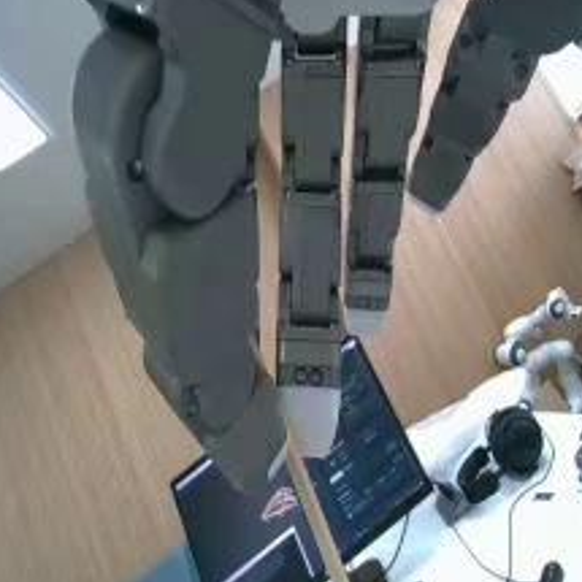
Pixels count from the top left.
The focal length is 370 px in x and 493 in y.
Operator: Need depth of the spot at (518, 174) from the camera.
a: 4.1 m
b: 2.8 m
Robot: b
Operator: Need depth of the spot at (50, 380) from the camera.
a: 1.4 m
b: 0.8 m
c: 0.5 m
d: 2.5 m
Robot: d
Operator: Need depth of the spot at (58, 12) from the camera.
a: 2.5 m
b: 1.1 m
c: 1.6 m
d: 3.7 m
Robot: c
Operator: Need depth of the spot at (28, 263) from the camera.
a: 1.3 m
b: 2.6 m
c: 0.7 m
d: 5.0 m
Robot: b
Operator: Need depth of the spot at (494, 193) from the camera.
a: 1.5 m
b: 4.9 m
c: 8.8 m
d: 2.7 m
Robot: d
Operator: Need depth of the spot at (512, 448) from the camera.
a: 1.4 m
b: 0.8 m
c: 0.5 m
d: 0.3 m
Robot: b
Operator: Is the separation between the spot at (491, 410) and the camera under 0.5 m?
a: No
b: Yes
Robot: a
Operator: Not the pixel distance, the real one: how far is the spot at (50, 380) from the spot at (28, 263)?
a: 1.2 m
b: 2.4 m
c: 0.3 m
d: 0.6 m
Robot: d
